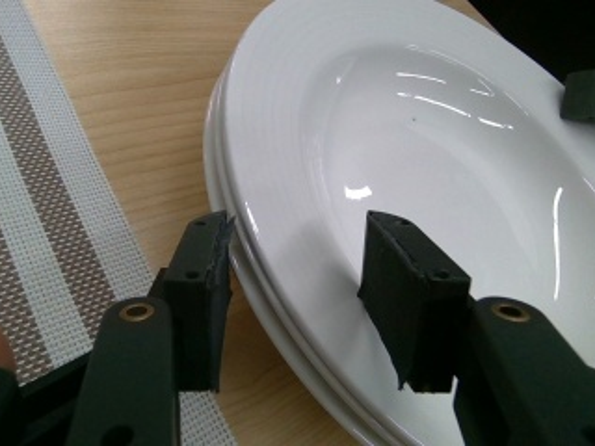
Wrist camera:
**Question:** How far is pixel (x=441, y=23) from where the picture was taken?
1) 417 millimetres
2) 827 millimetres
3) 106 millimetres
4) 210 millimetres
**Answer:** 4) 210 millimetres

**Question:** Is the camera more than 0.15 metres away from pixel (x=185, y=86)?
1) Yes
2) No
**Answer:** 1) Yes

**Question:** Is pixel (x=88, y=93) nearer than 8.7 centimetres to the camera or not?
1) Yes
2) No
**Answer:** 2) No

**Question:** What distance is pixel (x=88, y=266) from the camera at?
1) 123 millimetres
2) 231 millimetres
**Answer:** 1) 123 millimetres

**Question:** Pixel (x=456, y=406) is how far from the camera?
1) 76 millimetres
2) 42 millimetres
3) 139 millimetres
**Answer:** 1) 76 millimetres

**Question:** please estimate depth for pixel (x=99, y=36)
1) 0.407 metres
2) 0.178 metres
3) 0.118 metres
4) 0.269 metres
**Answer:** 2) 0.178 metres

